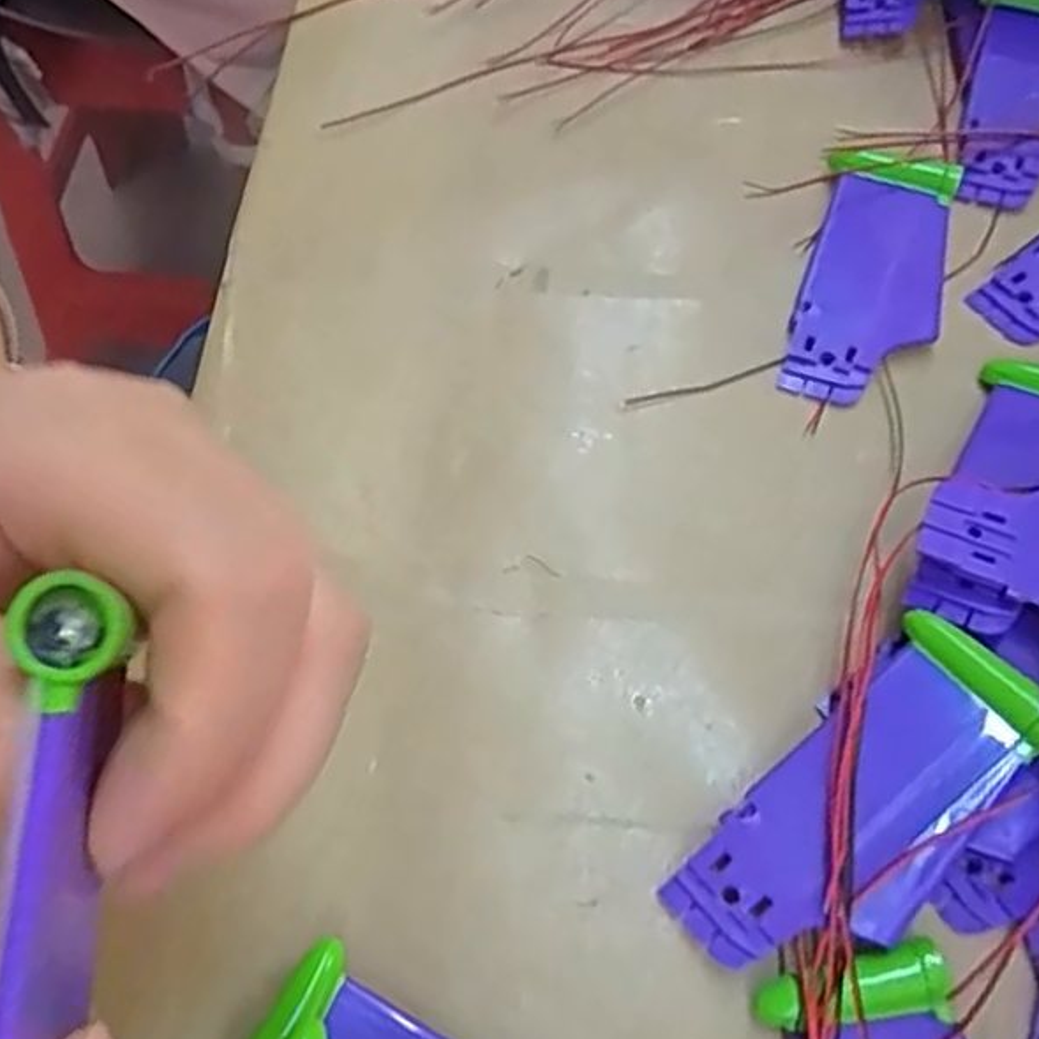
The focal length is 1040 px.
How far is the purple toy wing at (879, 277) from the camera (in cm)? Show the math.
Opposite edges: (894, 154), (845, 406)
Physical size: about 7.5 cm
Size in the image = sqrt((894 - 845)^2 + (406 - 154)^2) = 257 px
Distance from the camera = focal length * physical size / size in the image = 1040 * 7.5 / 257 = 30.4 cm
